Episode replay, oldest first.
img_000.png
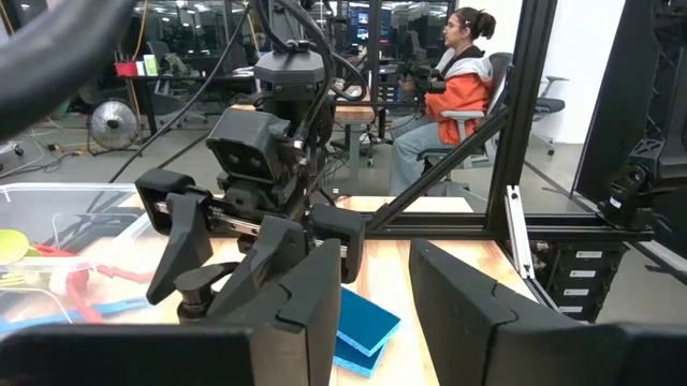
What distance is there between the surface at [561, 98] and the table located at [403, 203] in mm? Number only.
3909
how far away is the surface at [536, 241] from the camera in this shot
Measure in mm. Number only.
630
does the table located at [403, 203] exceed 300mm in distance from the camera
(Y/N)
Y.
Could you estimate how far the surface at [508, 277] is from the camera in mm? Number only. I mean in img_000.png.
531
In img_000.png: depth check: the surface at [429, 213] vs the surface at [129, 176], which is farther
surface at [129, 176]
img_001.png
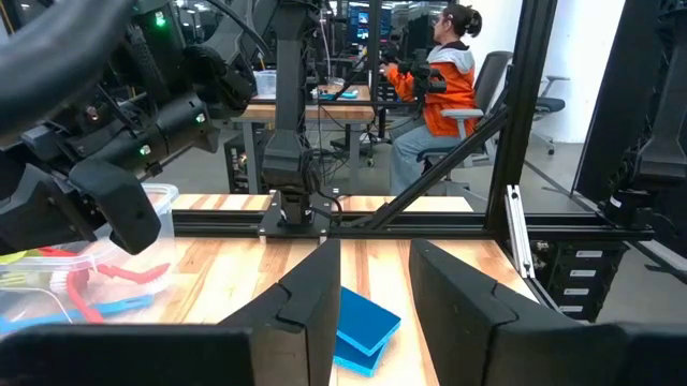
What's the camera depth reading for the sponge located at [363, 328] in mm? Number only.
397
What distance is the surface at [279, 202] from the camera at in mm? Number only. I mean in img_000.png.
265
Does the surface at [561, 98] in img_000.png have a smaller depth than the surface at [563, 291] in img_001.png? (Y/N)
N.
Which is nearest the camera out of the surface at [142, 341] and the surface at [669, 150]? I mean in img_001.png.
surface at [142, 341]
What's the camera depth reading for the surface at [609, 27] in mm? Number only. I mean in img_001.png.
3264
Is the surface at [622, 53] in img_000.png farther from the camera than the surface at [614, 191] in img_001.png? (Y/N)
Y.
